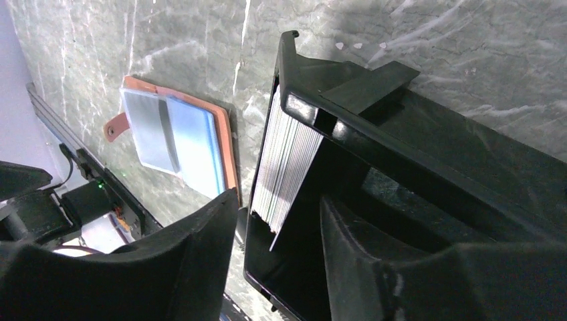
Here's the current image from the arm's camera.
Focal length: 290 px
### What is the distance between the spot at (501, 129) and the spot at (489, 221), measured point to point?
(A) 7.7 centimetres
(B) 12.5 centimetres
(A) 7.7 centimetres

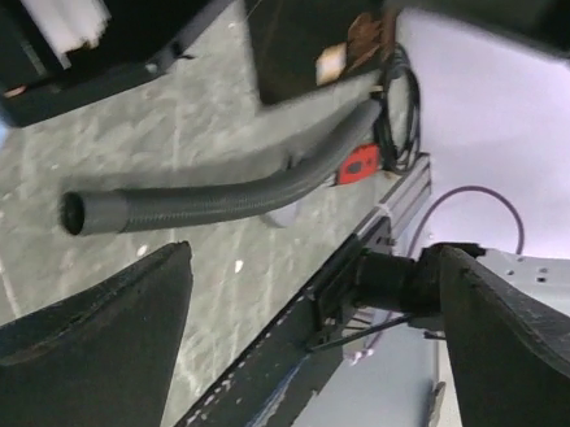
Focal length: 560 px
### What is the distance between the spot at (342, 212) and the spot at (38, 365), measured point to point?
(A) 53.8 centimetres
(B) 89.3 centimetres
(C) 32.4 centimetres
(A) 53.8 centimetres

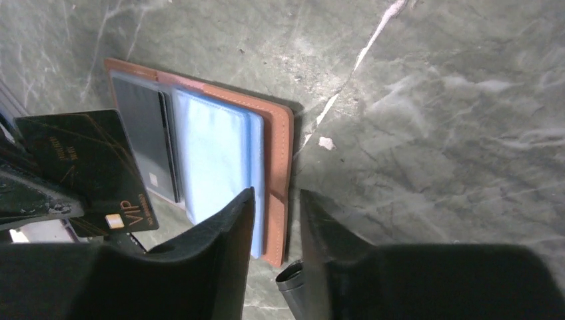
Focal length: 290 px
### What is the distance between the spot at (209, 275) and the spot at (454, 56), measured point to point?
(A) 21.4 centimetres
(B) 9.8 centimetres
(B) 9.8 centimetres

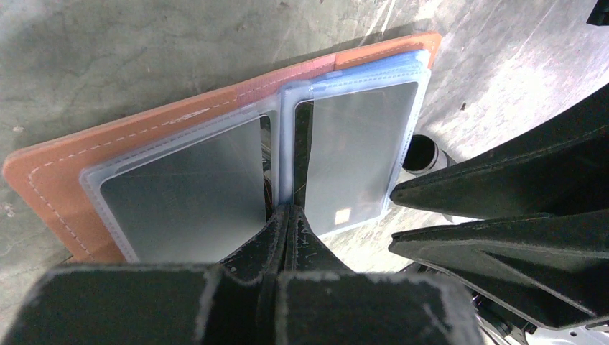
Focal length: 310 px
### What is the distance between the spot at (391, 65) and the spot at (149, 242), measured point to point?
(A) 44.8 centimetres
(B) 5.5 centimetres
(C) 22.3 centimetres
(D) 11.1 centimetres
(D) 11.1 centimetres

